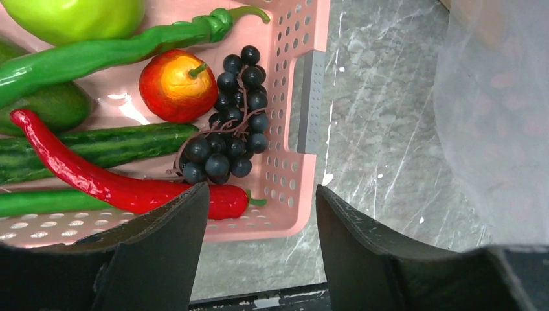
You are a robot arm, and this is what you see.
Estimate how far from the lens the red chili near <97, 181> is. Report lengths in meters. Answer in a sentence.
The distance between the lens and the red chili near <97, 181> is 0.18 m.
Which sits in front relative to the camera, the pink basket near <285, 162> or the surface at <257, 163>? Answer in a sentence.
Looking at the pink basket near <285, 162> and the surface at <257, 163>, the camera sits closer to the pink basket near <285, 162>.
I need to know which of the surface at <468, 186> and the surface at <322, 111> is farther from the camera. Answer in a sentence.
Comparing how far the surface at <468, 186> and the surface at <322, 111> are from the camera, the farther is the surface at <468, 186>.
